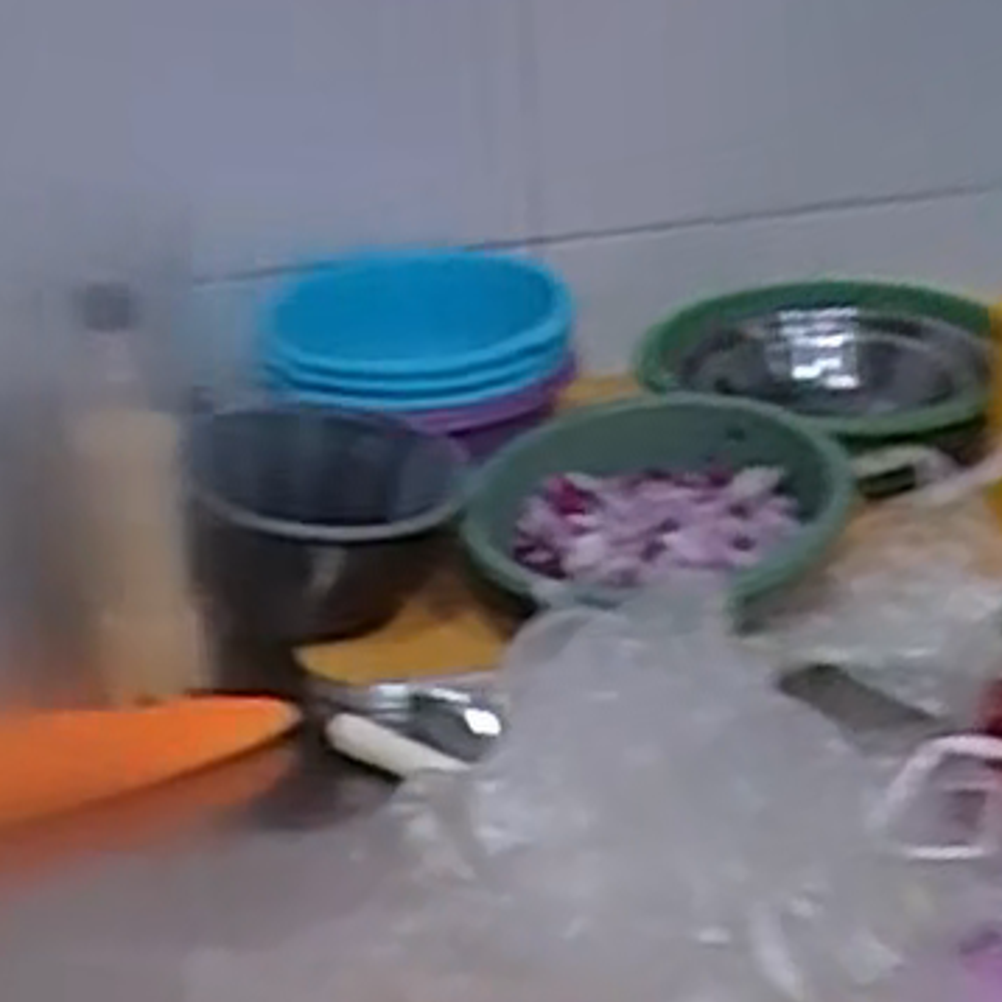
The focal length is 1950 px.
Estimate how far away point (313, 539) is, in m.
1.050
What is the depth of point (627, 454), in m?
1.031
